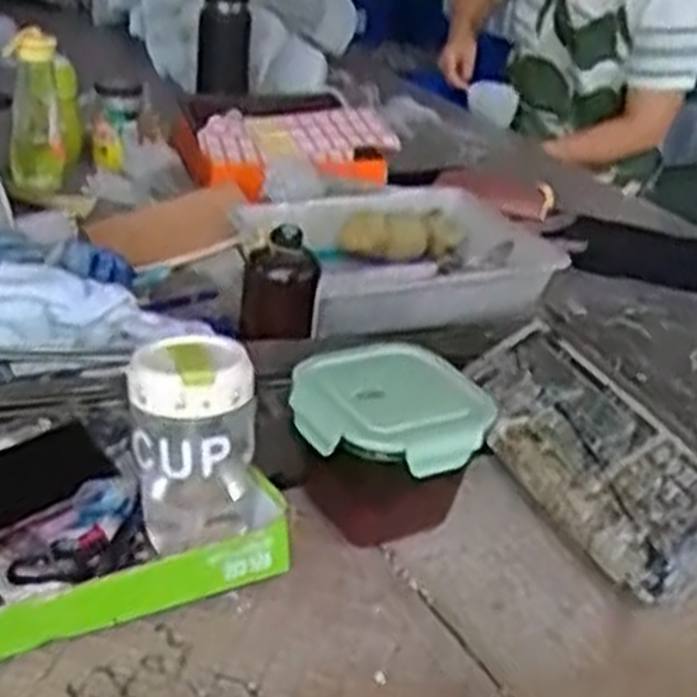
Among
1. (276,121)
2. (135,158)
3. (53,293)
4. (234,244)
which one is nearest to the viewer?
(53,293)

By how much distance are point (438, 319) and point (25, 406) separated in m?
0.46

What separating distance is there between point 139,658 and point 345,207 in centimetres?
71.1

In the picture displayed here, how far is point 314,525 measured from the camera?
2.784ft

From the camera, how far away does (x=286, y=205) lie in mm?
1336

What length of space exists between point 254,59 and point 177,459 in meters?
1.21

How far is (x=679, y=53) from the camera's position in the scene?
2043mm

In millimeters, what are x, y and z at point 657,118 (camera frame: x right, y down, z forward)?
(576, -429, 2096)

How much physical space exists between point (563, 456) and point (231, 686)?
0.33 metres

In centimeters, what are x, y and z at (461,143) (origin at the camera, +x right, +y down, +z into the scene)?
(18.3, -33.5, 181.4)

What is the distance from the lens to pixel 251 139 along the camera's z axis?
1566 millimetres

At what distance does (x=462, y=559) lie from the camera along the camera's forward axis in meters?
0.81

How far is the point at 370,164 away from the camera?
155.8 centimetres

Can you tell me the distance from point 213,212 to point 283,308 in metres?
0.37

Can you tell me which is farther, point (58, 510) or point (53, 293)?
point (53, 293)

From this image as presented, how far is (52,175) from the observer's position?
4.961ft

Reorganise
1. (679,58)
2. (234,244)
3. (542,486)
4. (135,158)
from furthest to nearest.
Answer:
(679,58)
(135,158)
(234,244)
(542,486)

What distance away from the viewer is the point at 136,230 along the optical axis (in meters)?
1.32

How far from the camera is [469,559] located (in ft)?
2.67

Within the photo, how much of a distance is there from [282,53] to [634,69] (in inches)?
26.31

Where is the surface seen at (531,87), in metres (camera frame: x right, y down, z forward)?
(0.353, -0.506, 2.165)

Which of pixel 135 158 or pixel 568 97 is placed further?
pixel 568 97
